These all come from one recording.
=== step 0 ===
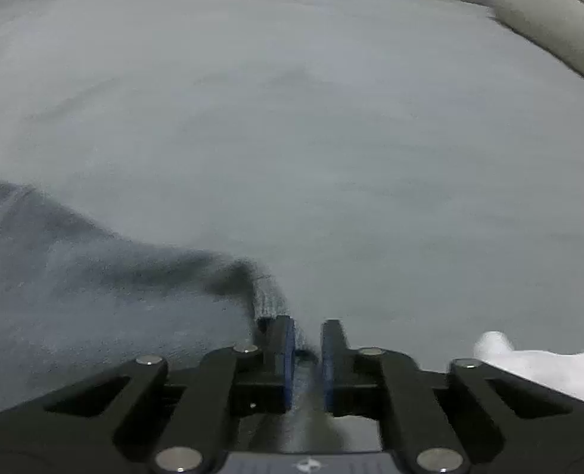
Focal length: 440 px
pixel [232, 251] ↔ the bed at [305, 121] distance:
15.7 cm
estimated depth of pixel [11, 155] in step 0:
26.8 cm
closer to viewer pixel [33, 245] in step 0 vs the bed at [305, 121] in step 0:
Pixel [33, 245] in step 0
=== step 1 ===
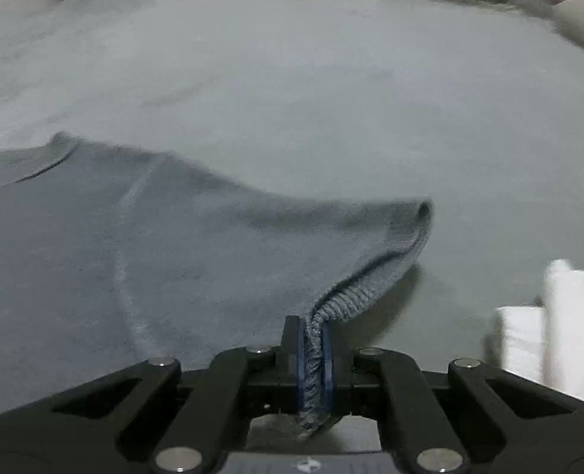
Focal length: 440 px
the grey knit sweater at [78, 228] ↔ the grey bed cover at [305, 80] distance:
30.0 cm
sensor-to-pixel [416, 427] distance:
6.6 cm
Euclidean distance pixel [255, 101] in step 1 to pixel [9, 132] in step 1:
23.9 cm
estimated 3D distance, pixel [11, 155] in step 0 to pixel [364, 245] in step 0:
24.2 cm
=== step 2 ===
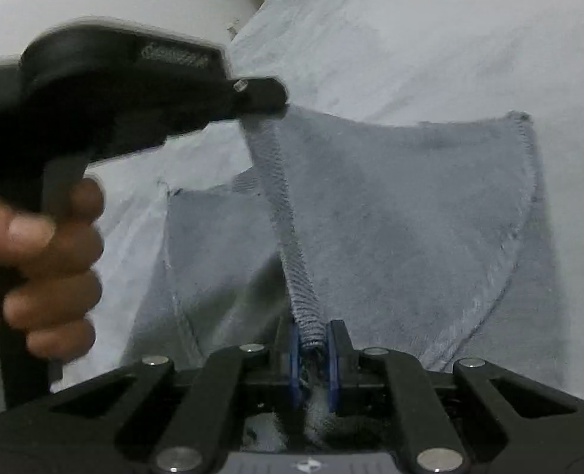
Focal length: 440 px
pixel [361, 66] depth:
49.4 cm
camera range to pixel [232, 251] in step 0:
22.1 cm
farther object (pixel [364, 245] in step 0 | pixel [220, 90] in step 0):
Pixel [220, 90] in step 0
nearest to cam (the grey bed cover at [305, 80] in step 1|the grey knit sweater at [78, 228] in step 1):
The grey knit sweater
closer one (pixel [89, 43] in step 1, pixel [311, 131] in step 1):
Pixel [311, 131] in step 1
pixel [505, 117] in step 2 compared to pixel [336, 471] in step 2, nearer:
Pixel [336, 471] in step 2
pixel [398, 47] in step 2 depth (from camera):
48.4 cm
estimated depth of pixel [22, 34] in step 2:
103.4 cm
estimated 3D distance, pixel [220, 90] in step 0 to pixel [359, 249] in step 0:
21.4 cm
